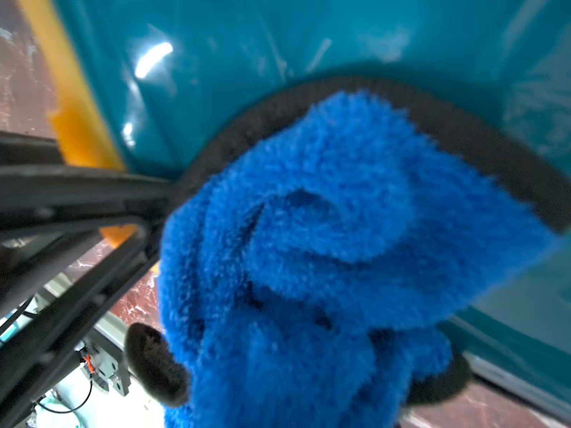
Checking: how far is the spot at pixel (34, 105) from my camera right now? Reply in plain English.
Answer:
18 cm.
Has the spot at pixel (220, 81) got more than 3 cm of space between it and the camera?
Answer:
Yes
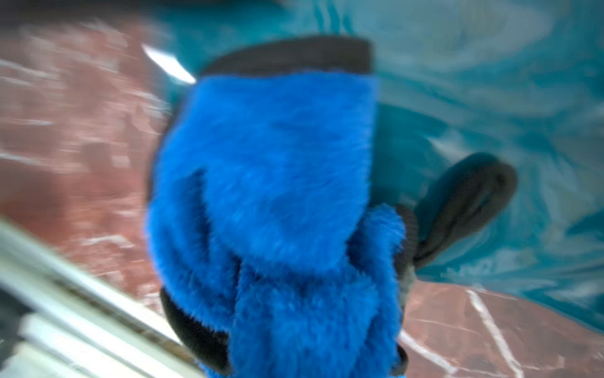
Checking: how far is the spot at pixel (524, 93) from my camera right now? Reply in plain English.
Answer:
9 cm.
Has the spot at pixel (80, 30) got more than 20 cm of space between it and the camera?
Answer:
No
